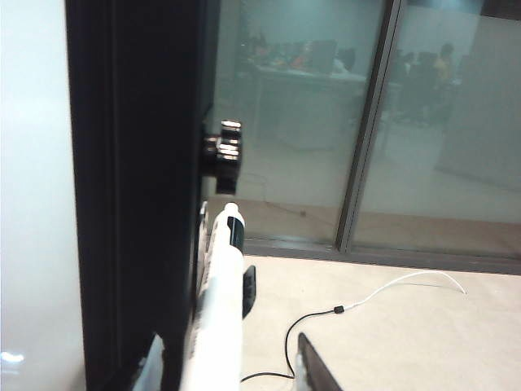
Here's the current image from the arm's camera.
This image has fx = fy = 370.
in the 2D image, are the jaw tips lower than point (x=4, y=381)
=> no
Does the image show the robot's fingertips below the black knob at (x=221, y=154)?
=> yes
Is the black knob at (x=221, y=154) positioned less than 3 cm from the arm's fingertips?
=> no
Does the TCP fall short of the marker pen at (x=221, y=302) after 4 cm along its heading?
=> no
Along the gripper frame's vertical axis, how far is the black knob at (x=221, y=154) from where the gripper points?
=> 3.8 cm up
